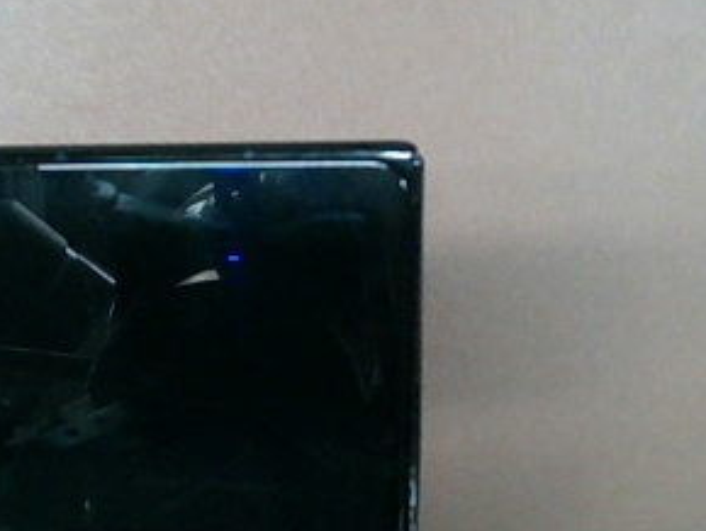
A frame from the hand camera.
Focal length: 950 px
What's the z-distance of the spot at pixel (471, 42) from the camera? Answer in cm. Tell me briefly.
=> Roughly 17.1 centimetres.
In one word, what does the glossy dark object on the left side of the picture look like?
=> Screen
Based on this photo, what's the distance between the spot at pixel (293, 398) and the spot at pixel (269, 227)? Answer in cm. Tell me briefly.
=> 2.3 centimetres
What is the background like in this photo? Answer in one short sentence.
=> It is a plain, pinkish-beige surface.
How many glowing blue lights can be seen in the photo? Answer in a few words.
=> Just one.
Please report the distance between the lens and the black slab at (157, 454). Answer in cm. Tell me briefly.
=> 12.4 centimetres, roughly.
